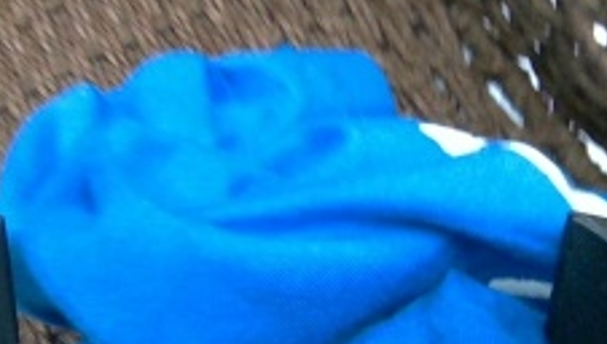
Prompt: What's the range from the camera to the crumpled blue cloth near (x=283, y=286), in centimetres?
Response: Around 8.8 centimetres

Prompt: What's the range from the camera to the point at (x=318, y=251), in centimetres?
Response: Around 8.9 centimetres

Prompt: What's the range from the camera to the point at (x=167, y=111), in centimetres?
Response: Around 11.9 centimetres

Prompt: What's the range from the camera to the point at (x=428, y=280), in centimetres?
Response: Around 8.7 centimetres

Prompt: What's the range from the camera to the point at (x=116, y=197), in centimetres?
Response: Around 8.9 centimetres

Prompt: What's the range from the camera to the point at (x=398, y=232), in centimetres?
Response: Around 8.9 centimetres

